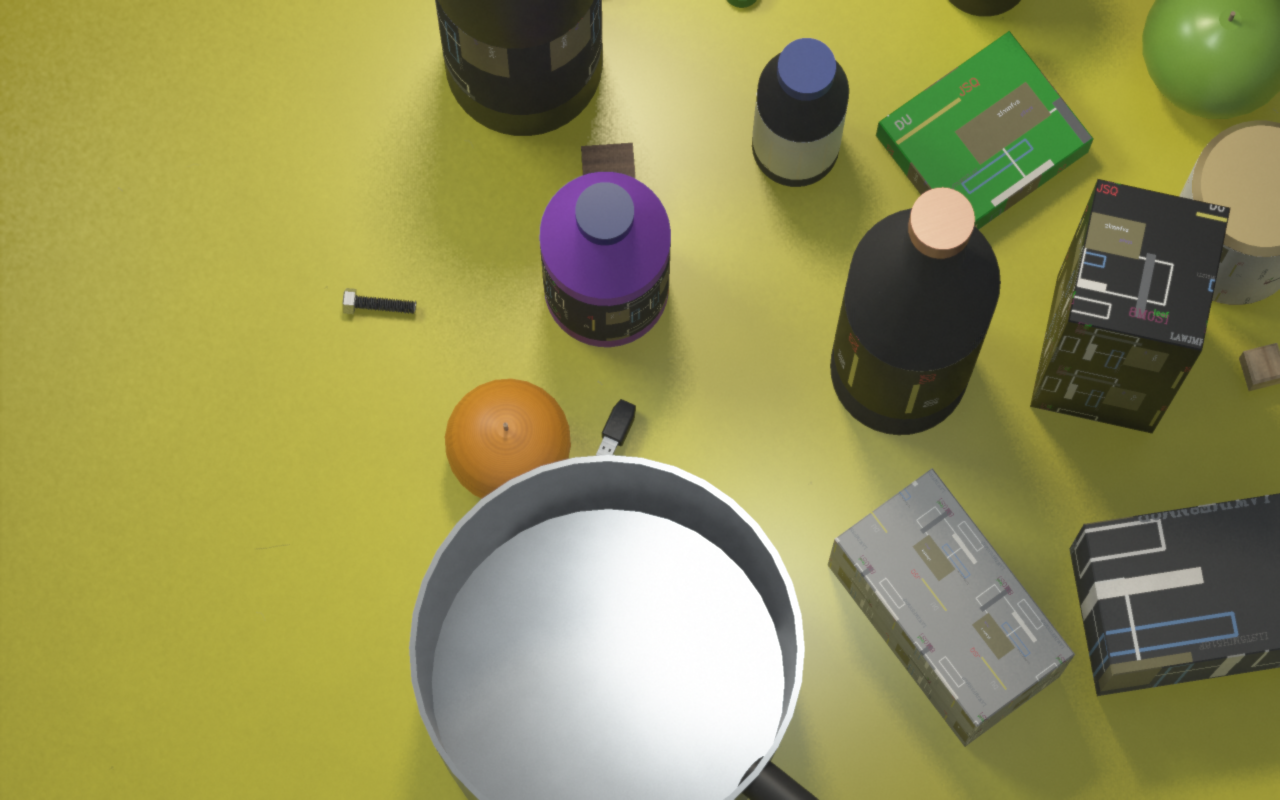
> So how far away from us is the cube @ (1261, 366) in this picture?
2.12 m
> In the actual world, the box @ (1130, 306) is how far from the cube @ (1261, 366)?
0.20 m
> What's the length of the vector from point (810, 44) to point (898, 127)?
0.13 m
> Is it more than 1 m from the camera to the box @ (1130, 306)? (yes/no)
Yes
> Is point (1094, 10) more distant from the camera than 4 m? (yes/no)
No
